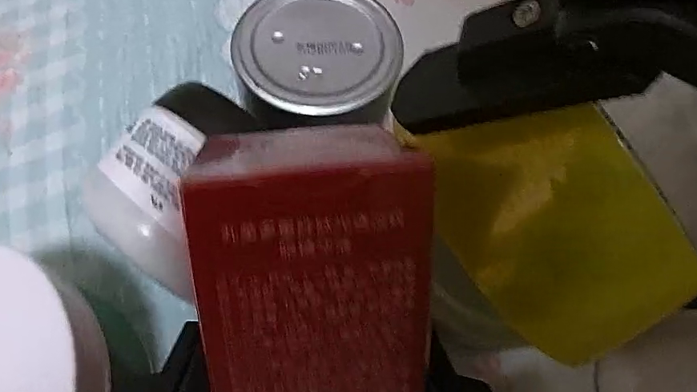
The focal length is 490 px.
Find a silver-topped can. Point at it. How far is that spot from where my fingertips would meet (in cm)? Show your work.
Where the fingertips would meet: at (309, 341), depth ≈ 13.1 cm
Silver-topped can: at (316, 50), depth ≈ 14.1 cm
Ahead = object depth - fingertip depth = 14.1 - 13.1 = 1.0 cm
Right of the fingertips ≈ 0.2 cm
Down from the fingertips ≈ -8.3 cm
Straight-line distance = √(ahead² + right² + down²) = √(1.0² + 0.2² + (-8.3)²) = 8.4 cm
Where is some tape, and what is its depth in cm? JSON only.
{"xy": [559, 235], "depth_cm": 9.2}
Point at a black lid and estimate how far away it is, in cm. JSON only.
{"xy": [206, 106], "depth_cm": 12.7}
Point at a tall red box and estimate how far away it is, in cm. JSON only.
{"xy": [311, 331], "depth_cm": 8.4}
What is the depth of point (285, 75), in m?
0.14
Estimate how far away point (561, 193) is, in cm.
8.8
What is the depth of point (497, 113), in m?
0.08
